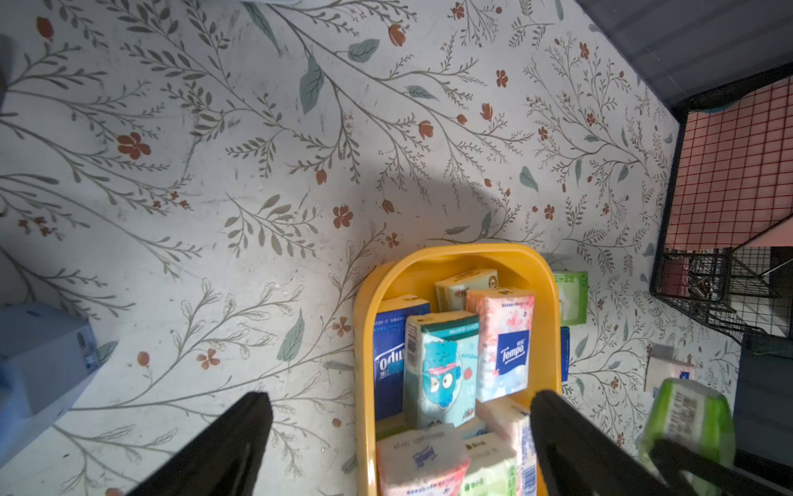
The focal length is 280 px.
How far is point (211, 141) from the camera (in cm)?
17.4
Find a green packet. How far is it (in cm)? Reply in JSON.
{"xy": [571, 281], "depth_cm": 27.9}
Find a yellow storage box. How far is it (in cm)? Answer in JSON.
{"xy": [450, 264], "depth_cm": 24.0}
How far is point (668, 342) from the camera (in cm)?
42.0
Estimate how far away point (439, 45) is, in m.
0.244
